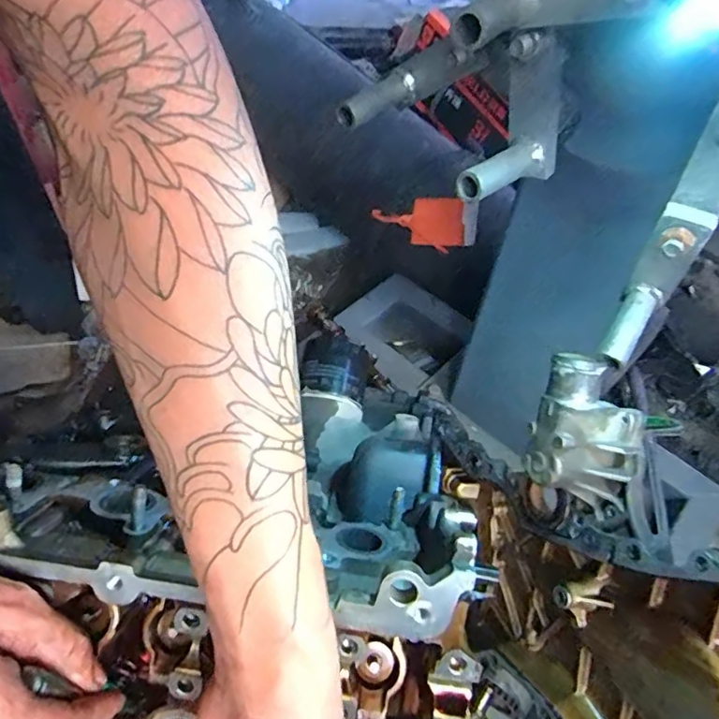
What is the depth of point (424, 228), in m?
0.93
